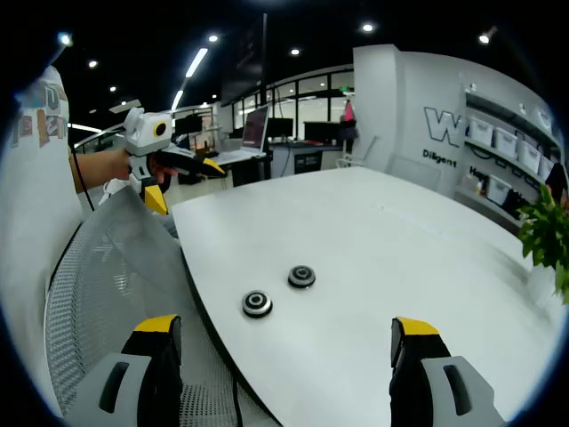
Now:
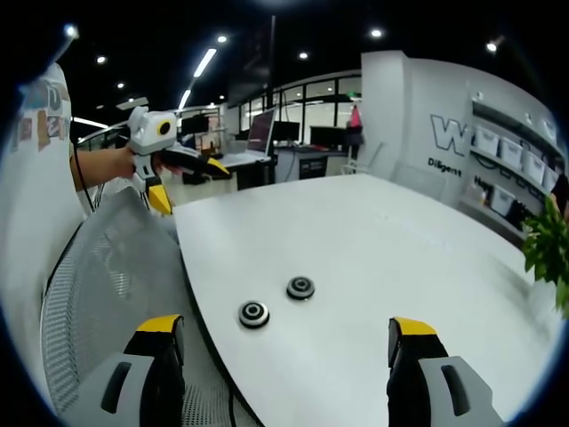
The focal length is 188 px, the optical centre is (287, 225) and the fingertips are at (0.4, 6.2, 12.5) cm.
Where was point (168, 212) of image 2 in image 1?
[164, 212]
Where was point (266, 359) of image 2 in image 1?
[270, 348]
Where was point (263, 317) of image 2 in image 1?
[265, 307]
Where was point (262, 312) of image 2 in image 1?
[265, 301]
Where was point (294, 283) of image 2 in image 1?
[295, 272]
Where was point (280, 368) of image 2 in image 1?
[285, 357]
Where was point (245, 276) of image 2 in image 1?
[246, 267]
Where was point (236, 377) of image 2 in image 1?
[242, 367]
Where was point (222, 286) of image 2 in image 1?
[224, 279]
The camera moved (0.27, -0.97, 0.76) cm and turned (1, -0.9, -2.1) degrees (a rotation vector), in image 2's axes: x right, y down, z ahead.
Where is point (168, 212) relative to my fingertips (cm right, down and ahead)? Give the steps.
Match in image 1: (164, 212)
Lens distortion: too large to triangulate
Depth by eye ~ 23.0 cm
Right of the camera ~ -16.9 cm
Down from the camera ~ -1.9 cm
Offset = (right, down, depth) - fingertips = (-16.9, -1.9, 23.0) - (0.4, 6.2, 12.5) = (-17.3, -8.1, 10.5) cm
Is that point where the fingertips would close? no
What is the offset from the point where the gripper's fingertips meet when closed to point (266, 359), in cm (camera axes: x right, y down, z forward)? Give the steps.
Match in image 1: (270, 348)
Lens distortion: too large to triangulate
Depth by eye ~ 19.0 cm
Right of the camera ~ -2.6 cm
Down from the camera ~ 16.8 cm
Offset = (right, down, depth) - fingertips = (-2.6, 16.8, 19.0) - (0.4, 6.2, 12.5) = (-3.0, 10.6, 6.5) cm
Is that point where the fingertips would close? no
